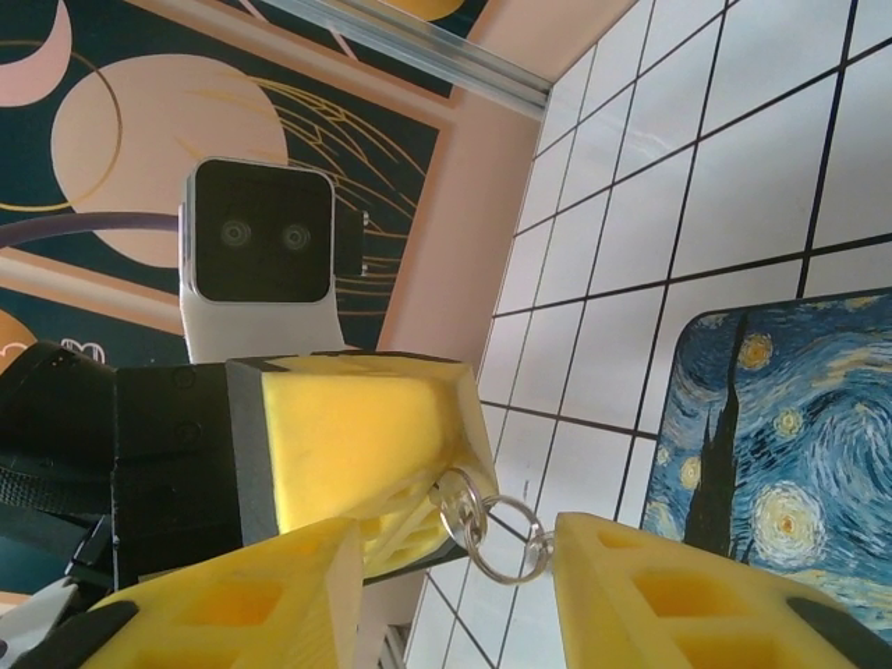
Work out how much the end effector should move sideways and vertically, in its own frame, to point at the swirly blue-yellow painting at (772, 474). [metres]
right: 0.09 metres; down: 0.04 metres
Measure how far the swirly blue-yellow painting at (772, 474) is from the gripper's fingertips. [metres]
0.12 metres
